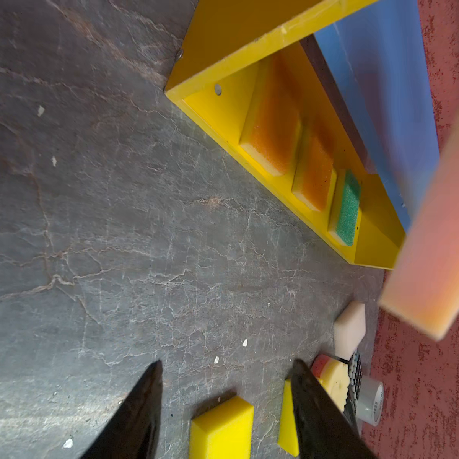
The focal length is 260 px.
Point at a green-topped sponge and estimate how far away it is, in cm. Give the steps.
Position in the image: (345, 201)
Opposite edges: (340, 243), (350, 171)
Size in the image = √((350 − 340)² + (243 − 171)²) = 73 px
Physical size ≈ 12.4 cm
Depth = focal length × physical size ÷ size in the image = 260 × 12.4 ÷ 73 = 44.2 cm
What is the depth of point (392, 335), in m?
0.765
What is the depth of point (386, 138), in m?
0.212
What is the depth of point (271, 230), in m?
0.349
